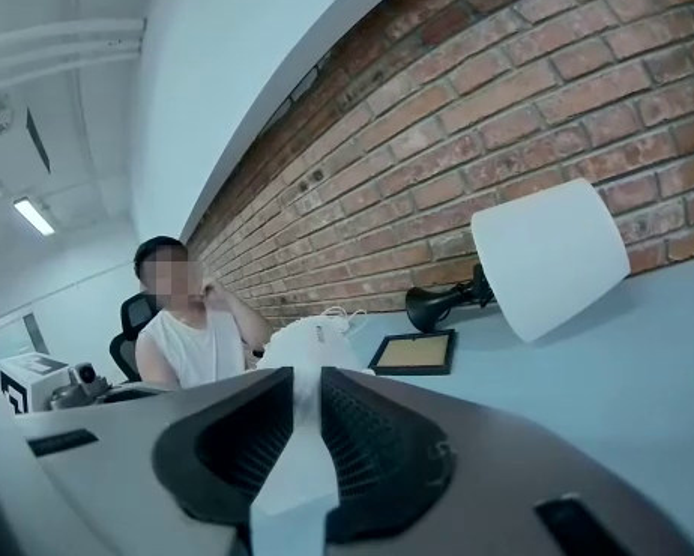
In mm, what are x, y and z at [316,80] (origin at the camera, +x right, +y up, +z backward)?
(-61, 504, -459)

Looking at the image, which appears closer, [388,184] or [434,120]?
[434,120]

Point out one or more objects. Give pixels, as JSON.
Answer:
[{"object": "packet", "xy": [307, 337]}]

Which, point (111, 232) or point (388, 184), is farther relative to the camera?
point (111, 232)

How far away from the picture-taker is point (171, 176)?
3.079 ft

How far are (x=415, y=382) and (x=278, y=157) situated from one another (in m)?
0.705

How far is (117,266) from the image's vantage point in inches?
107.13

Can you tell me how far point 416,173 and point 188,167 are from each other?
935 mm

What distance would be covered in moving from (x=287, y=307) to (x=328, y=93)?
806 millimetres

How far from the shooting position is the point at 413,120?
0.402 metres

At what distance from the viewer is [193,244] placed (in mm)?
1502

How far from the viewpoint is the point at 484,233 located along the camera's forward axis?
0.279 metres

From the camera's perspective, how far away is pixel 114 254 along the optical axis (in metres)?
2.679

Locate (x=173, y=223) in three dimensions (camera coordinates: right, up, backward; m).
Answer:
(-1.134, 0.353, -1.205)

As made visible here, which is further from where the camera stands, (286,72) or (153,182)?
(153,182)

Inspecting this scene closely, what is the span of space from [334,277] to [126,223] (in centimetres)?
441.2

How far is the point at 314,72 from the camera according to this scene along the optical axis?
45.0 cm

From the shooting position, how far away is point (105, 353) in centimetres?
246.1
